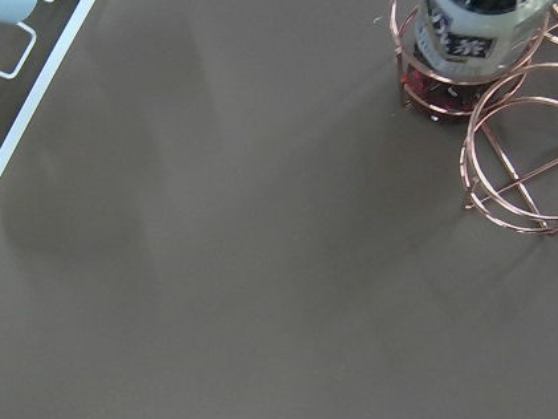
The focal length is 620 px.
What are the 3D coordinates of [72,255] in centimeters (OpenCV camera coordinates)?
(-16.4, 3.6, 49.8)

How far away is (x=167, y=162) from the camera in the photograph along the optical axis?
1.622 feet

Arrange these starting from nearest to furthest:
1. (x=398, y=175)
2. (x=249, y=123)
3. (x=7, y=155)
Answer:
(x=398, y=175)
(x=249, y=123)
(x=7, y=155)

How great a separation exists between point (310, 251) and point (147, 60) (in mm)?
209

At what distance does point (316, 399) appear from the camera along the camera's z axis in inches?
17.23

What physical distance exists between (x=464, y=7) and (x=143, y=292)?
0.315 m

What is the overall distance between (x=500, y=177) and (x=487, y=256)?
0.192 ft

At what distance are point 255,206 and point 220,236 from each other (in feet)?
0.116

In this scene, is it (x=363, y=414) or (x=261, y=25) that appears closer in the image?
(x=363, y=414)

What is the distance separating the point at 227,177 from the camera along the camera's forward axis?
48.1 centimetres

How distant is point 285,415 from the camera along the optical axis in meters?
0.440

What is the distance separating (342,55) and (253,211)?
13.9 cm

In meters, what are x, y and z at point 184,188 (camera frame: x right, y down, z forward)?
(-0.073, -0.016, 0.487)

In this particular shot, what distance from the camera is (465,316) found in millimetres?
425

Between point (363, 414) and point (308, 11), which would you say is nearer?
point (363, 414)

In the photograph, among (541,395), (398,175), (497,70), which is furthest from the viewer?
(398,175)

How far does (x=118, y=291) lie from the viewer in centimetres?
48.5

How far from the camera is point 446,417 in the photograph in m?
0.416

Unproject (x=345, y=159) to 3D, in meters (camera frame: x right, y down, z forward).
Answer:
(0.050, -0.037, 0.463)

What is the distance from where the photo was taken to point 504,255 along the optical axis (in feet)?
1.398

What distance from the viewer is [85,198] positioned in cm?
50.4

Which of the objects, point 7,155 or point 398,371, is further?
point 7,155

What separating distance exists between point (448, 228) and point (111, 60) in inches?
12.01
